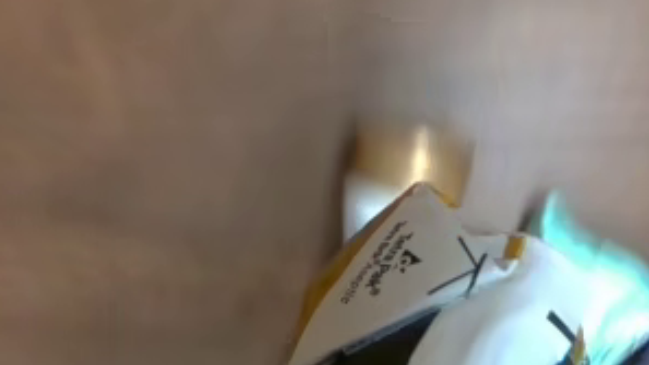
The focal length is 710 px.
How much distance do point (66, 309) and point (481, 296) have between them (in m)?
0.299

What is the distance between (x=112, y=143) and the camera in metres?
0.337

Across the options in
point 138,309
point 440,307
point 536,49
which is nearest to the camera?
point 440,307

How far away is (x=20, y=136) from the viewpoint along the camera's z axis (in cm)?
34.1

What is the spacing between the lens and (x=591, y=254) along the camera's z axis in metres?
0.301

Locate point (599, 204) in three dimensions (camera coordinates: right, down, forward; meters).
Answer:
(0.128, 0.011, 0.318)

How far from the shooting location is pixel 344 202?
1.079 feet

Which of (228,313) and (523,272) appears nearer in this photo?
(523,272)

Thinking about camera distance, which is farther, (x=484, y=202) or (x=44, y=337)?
(x=44, y=337)

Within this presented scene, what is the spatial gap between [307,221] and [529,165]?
0.347 ft

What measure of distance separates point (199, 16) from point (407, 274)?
0.881 feet

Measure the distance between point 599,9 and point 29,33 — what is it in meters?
0.260

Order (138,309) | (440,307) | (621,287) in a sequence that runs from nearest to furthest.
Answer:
(440,307) < (621,287) < (138,309)

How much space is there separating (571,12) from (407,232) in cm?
25.9

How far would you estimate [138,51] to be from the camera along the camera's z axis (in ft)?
1.094

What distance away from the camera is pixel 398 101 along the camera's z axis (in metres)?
0.324

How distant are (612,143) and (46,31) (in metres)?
0.263

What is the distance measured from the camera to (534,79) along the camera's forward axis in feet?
1.041

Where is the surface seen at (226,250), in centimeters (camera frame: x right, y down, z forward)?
(-4.3, 3.0, 33.5)

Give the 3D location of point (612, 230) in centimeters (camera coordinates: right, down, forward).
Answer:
(13.5, 2.3, 31.8)

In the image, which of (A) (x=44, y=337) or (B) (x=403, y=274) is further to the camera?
(A) (x=44, y=337)

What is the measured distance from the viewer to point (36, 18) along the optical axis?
33.7cm

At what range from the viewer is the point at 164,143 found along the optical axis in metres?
0.335
